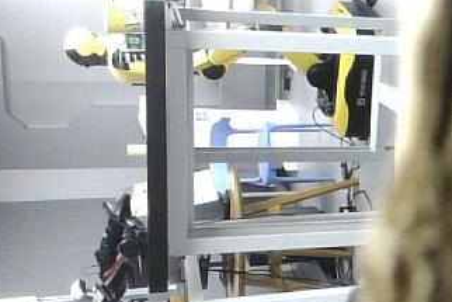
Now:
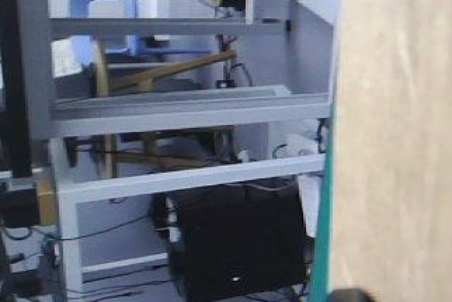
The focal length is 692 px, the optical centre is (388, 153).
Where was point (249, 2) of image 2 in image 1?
[372, 131]
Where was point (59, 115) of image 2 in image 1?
[195, 234]
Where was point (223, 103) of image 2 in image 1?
[344, 224]
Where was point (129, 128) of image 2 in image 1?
[257, 247]
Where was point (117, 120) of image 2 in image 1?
[246, 238]
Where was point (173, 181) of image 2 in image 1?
[295, 301]
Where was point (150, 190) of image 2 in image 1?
out of view
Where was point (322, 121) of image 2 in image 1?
hidden
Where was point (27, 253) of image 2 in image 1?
out of view
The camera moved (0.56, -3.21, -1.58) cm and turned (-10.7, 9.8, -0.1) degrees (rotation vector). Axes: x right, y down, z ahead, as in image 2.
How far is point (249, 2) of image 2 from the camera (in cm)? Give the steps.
Same point in image 1: (372, 131)
Lens distortion: small
Without the rotation = (372, 131) rotated by (10.7, -9.8, 0.1) degrees = (250, -3)
Disparity in y = -3 - 2 = -5 px, too small to triangulate
Depth ≈ 302.2 cm
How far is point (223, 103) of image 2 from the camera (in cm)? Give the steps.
Same point in image 1: (344, 224)
Lens distortion: small
Without the rotation = (344, 224) rotated by (10.7, -9.8, 0.1) degrees = (222, 94)
Disparity in y = 94 - 103 = -9 px, too small to triangulate
Depth ≈ 220.1 cm
